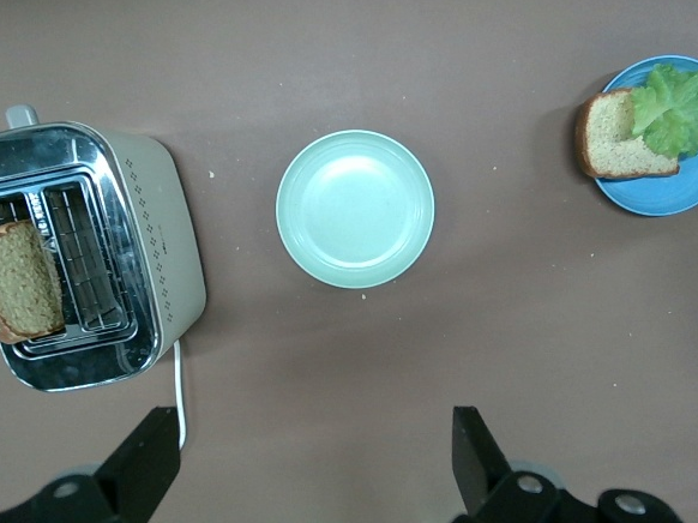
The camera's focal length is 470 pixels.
- forward TCP travel left to the plate located at 355,198 (centimetres): 44.2
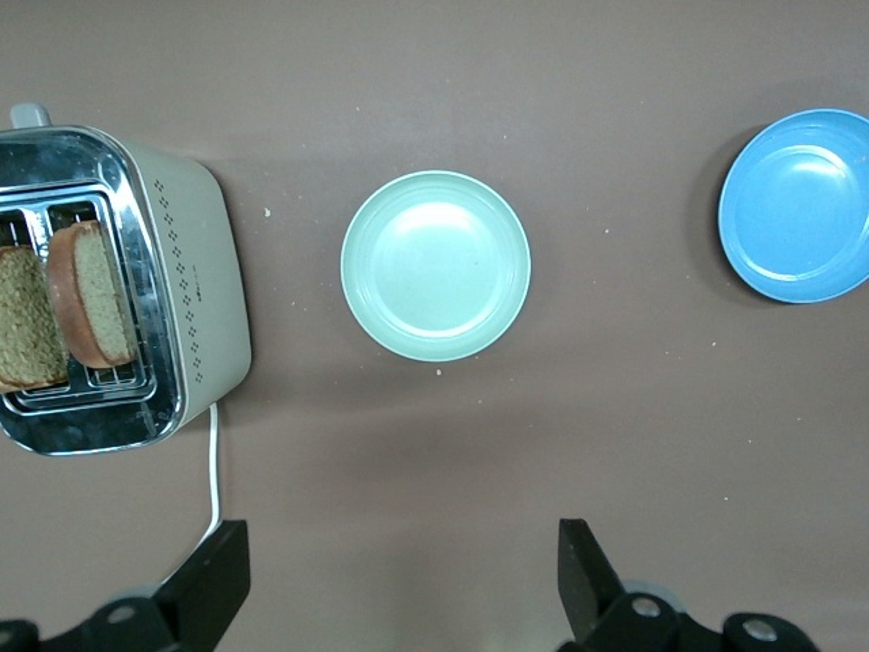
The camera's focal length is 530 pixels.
- forward TCP travel left to the bread located at 95,322 (centimetres): 20.2
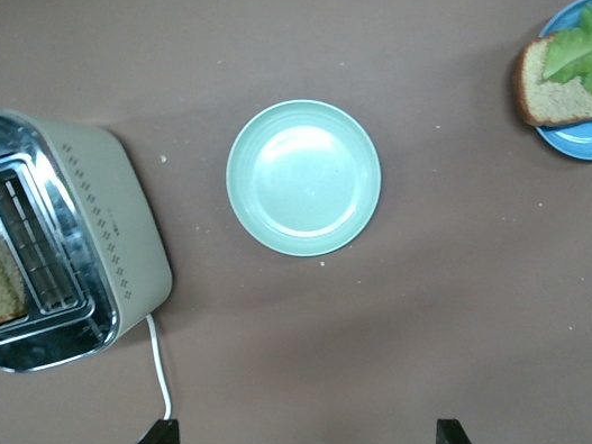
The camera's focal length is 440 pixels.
- forward TCP travel left to the toaster located at 57,190 (centimetres): 25.0
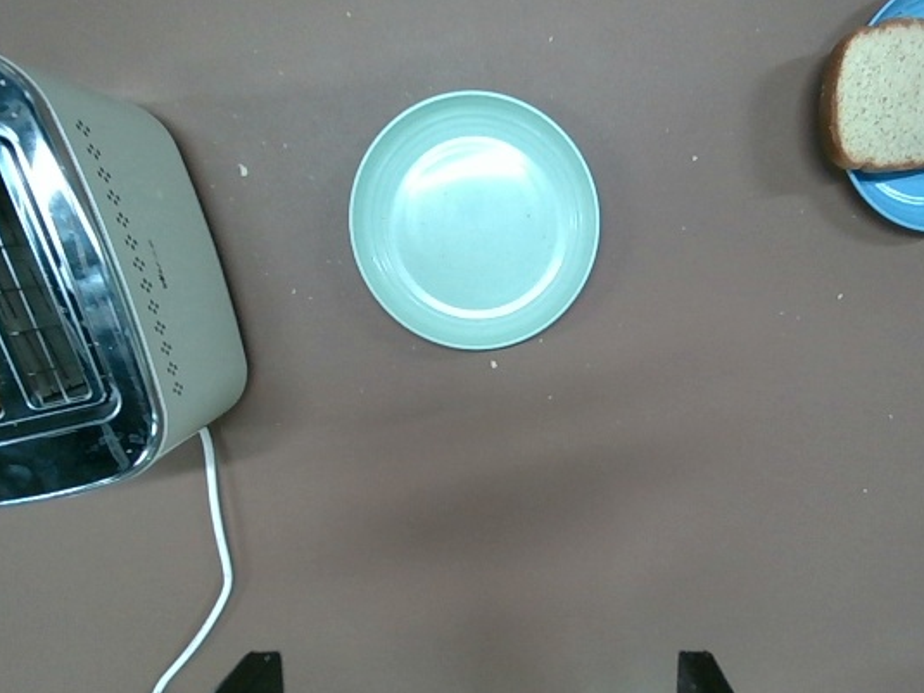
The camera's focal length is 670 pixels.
- forward TCP travel left to the toaster located at 107,351 (centimetres): 22.5
